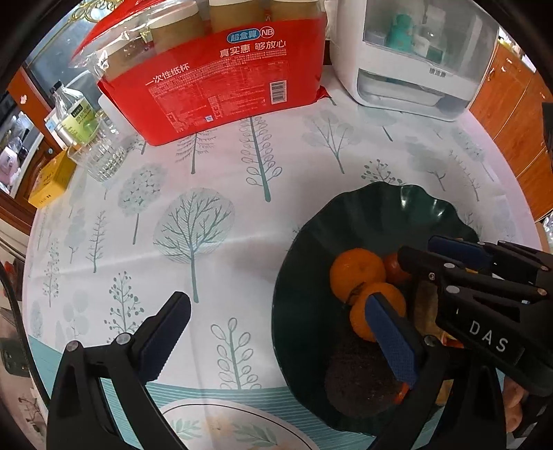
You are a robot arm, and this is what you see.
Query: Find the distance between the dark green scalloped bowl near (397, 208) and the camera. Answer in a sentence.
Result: Looking through the camera, the dark green scalloped bowl near (397, 208) is about 7.3 in away.
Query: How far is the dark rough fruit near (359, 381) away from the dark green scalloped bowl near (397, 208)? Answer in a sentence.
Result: distance from the dark rough fruit near (359, 381) to the dark green scalloped bowl near (397, 208) is roughly 6.3 in
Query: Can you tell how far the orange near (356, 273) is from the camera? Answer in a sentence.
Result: Looking through the camera, the orange near (356, 273) is about 5.8 in away.
